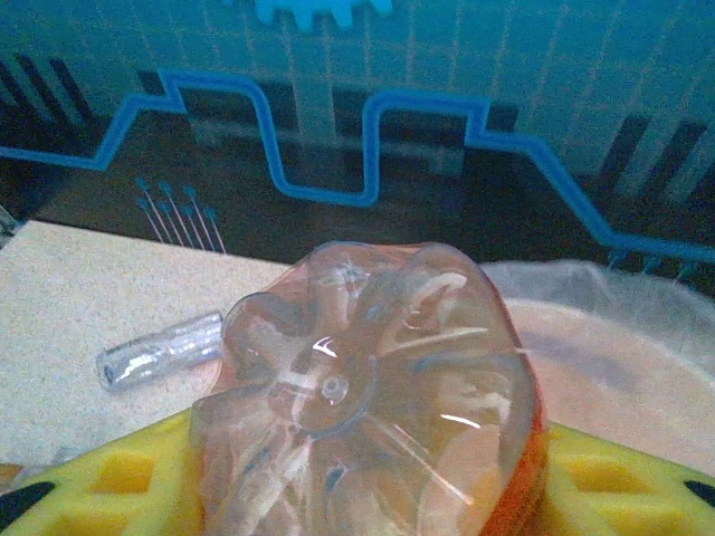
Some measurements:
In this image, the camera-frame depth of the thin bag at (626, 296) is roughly 0.228 metres.
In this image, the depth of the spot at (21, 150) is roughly 0.606 metres.
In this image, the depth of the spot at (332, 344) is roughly 0.093 metres.
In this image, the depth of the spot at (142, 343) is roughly 0.528 metres.
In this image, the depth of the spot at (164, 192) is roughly 0.599 metres.
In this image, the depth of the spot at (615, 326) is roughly 0.238 metres.
